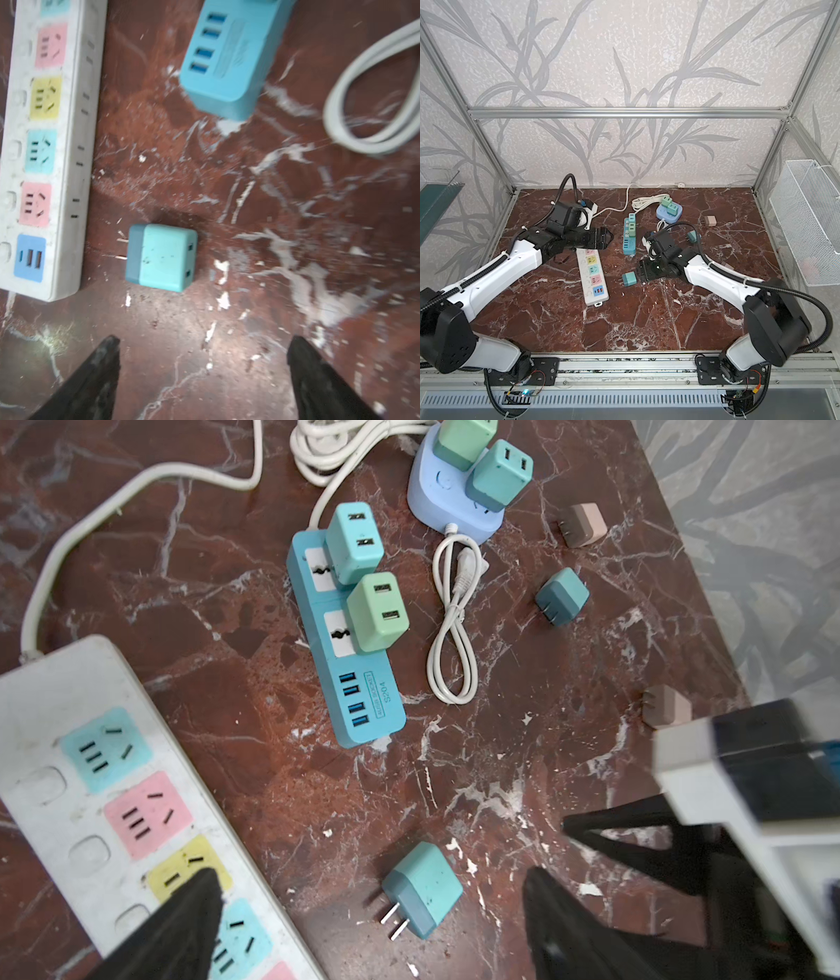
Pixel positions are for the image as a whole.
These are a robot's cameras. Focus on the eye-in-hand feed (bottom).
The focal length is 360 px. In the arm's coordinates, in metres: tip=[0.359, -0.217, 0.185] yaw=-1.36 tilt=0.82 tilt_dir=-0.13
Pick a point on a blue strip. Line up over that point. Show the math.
Blue strip: pixel (345, 654)
Where the gripper would land: (284, 835)
Error right in the image ≈ 0.032 m
Error up in the image ≈ 0.119 m
Image right, in the arm's axes = (cos(yaw), sin(yaw)) = (cos(-1.36), sin(-1.36)) = (0.209, -0.978)
Image up, in the arm's axes = (-sin(yaw), cos(yaw)) = (0.978, 0.209)
Move = error right × image right + error up × image up = 0.032 × (0.209, -0.978) + 0.119 × (0.978, 0.209) = (0.123, -0.006) m
New position = tip + move = (0.359, -0.217) + (0.123, -0.006) = (0.482, -0.223) m
Length of the move = √(0.123² + (-0.006)²) = 0.123 m
Lined up before moving (within 0.02 m)? 0.123 ≥ 0.02, so no
